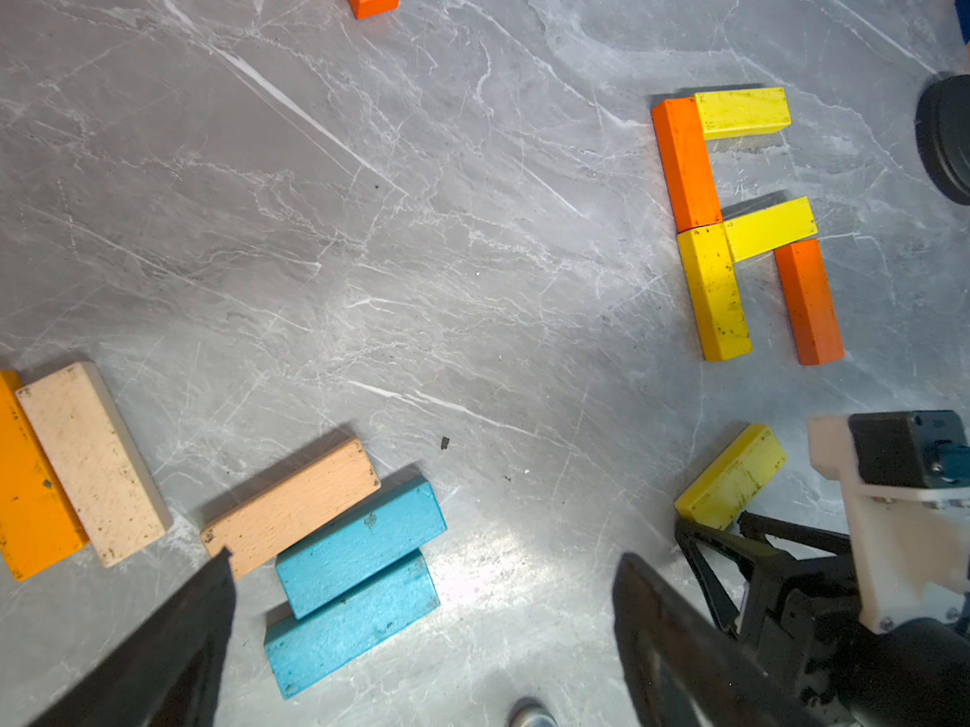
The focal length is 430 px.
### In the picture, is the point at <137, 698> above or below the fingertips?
The point at <137, 698> appears below the fingertips in the picture.

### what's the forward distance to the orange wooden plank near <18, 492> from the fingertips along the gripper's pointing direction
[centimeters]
8.3 cm.

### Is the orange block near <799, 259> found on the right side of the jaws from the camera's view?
Yes.

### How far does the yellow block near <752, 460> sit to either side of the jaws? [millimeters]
It comes to 229 mm to the right.

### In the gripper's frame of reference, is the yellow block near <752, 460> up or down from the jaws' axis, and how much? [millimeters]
For the arm to point straight at the yellow block near <752, 460>, its up/down shift in the gripper's frame is 123 mm down.

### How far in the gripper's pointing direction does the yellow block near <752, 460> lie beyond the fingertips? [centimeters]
I'd say 17.1 cm.

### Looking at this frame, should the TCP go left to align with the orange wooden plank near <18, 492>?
Yes.

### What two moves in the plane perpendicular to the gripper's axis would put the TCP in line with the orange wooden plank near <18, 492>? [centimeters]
Shift 18.7 cm to the left and 6.1 cm down.

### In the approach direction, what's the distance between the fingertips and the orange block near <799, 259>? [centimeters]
Estimated 25.9 cm.

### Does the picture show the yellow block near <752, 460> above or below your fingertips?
The yellow block near <752, 460> appears above the fingertips in the picture.

